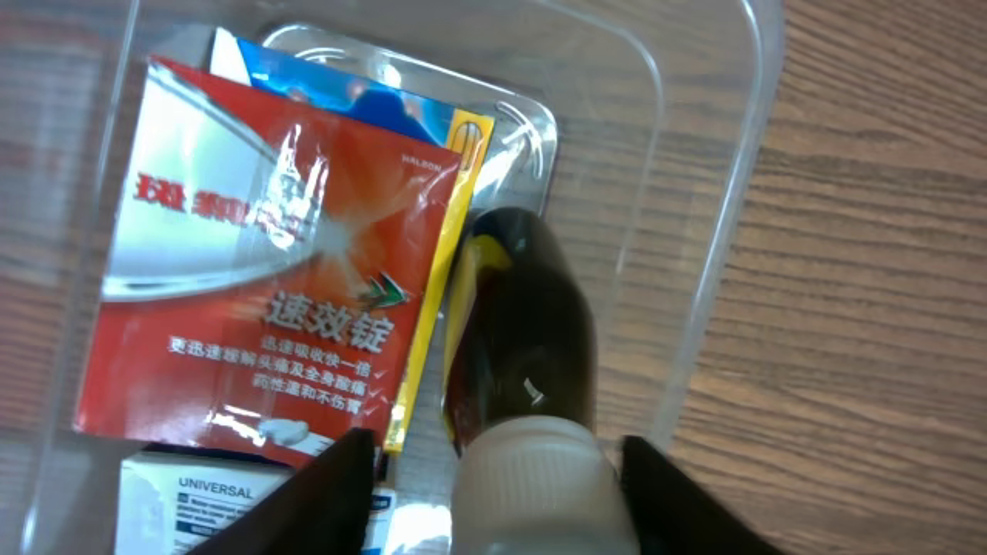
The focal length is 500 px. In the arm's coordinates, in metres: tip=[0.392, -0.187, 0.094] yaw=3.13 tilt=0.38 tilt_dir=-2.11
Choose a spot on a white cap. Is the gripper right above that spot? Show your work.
White cap: at (535, 492)
Going straight down, the gripper lands at: (489, 456)
Error right in the picture: about 0.002 m
Error up in the picture: about 0.006 m (as if seen from straight overhead; perspective puts the point's pixel below the landing spot)
Picture right, in the arm's axes = (cos(yaw), sin(yaw)) = (cos(3.13), sin(3.13)) = (-1.000, 0.012)
Picture up, in the arm's axes = (-sin(yaw), cos(yaw)) = (-0.012, -1.000)
Move = error right * picture right + error up * picture up = 0.002 * (-1.000, 0.012) + 0.006 * (-0.012, -1.000) = (-0.002, -0.006) m
Goal = tip + move = (0.392, -0.187) + (-0.002, -0.006) = (0.390, -0.193) m
Distance to move = sqrt((-0.002)^2 + (-0.006)^2) = 0.006 m
Lined up (within 0.02 m)? 0.006 < 0.02, so yes
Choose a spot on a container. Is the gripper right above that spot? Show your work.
Container: at (650, 71)
Going straight down, the gripper lands at: (489, 456)
Error right in the picture: about 0.082 m
Error up in the picture: about 0.102 m
Picture right, in the arm's axes = (cos(yaw), sin(yaw)) = (cos(3.13), sin(3.13)) = (-1.000, 0.012)
Picture up, in the arm's axes = (-sin(yaw), cos(yaw)) = (-0.012, -1.000)
Move = error right * picture right + error up * picture up = 0.082 * (-1.000, 0.012) + 0.102 * (-0.012, -1.000) = (-0.083, -0.101) m
Goal = tip + move = (0.392, -0.187) + (-0.083, -0.101) = (0.309, -0.288) m
Distance to move = sqrt((-0.083)^2 + (-0.101)^2) = 0.131 m
Lined up (within 0.02 m)? 0.131 >= 0.02, so no
